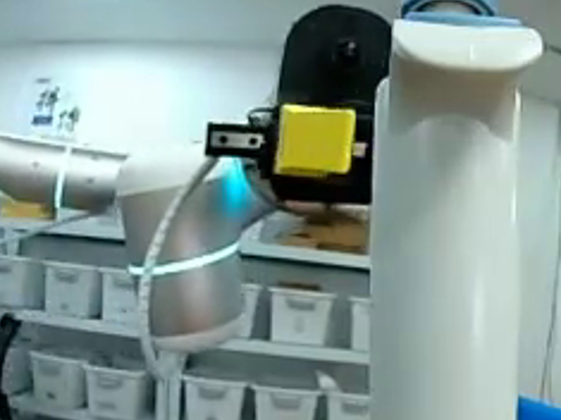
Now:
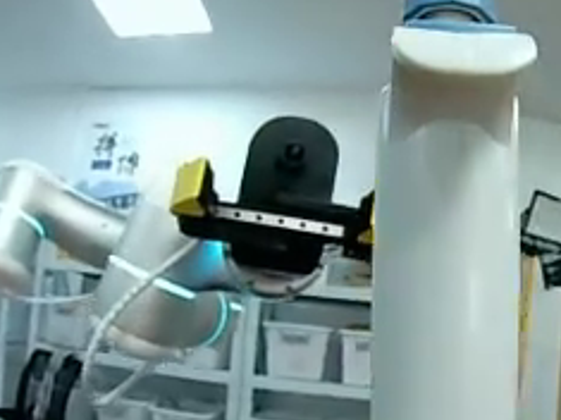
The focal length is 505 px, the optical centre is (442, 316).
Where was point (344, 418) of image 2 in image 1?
[272, 375]
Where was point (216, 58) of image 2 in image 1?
[162, 14]
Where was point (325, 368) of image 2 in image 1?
[254, 325]
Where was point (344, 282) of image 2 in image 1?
[277, 240]
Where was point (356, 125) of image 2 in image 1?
hidden
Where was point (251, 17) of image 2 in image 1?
out of view
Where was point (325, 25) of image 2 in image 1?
out of view
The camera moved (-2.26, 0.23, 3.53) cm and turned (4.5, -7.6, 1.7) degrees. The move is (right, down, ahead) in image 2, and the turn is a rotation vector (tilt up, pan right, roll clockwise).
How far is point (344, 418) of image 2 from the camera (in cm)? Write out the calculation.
In image 1: (272, 375)
Lens distortion: too large to triangulate
Estimated depth ≈ 240.8 cm
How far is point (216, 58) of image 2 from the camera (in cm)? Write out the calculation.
In image 1: (162, 14)
Lens distortion: too large to triangulate
Estimated depth ≈ 238.7 cm
